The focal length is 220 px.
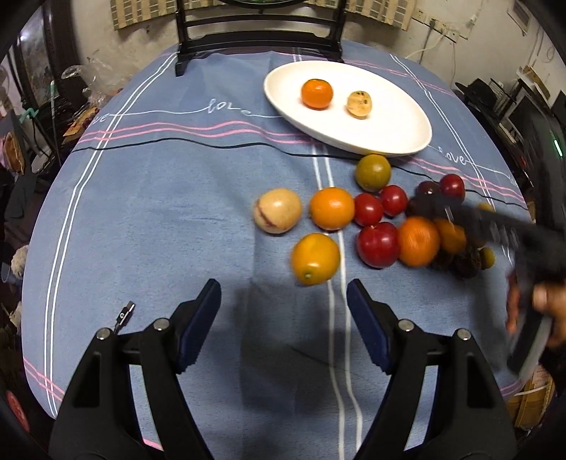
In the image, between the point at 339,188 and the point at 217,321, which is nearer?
the point at 217,321

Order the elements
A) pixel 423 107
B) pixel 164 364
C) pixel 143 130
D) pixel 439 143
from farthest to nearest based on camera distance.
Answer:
pixel 423 107, pixel 439 143, pixel 143 130, pixel 164 364

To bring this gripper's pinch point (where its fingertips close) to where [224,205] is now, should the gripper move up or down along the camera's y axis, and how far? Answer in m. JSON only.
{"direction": "up", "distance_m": 0.053}

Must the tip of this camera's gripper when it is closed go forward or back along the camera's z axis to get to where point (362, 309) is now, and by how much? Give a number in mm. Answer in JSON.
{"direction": "back", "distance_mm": 38}

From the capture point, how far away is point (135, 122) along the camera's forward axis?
23.6cm

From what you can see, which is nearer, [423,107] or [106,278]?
[106,278]

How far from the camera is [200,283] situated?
0.160 metres

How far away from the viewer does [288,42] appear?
1.169 feet

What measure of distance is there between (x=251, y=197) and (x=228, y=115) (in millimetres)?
129

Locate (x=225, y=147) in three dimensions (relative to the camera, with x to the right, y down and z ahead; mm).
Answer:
(-64, -86, 226)

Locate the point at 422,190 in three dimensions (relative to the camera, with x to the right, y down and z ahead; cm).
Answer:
(16.3, -3.9, 21.2)

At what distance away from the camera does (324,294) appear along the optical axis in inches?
6.52

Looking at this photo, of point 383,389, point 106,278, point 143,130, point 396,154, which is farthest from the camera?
point 143,130

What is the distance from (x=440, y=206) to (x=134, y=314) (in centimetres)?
26.8

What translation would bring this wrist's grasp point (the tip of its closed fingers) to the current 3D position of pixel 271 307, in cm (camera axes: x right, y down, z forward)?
(-0.8, 2.9, 2.7)

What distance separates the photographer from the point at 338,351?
144 millimetres

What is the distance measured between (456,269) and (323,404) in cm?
19.2

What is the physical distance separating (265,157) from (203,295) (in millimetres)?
166

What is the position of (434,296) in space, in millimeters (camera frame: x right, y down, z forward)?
(151, 71, 169)

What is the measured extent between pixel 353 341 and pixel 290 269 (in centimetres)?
7.9

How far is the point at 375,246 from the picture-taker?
0.159 metres

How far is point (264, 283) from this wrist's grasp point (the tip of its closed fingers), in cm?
3.9

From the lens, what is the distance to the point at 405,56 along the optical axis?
767 mm

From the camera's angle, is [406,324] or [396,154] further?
[396,154]

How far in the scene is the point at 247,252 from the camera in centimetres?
17.5

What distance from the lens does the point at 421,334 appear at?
0.208ft

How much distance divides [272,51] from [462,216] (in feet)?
1.611
